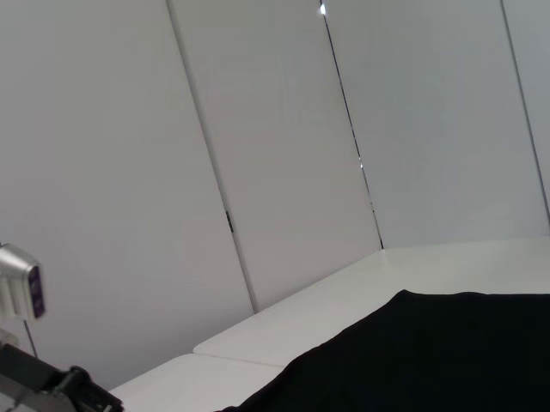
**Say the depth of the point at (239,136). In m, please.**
1.053 m.

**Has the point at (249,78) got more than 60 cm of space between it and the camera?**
Yes.

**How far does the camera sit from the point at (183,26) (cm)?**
99.7 cm.

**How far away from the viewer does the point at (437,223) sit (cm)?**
113.1 cm.

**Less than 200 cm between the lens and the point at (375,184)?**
Yes.

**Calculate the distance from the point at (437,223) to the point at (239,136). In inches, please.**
18.4 in.

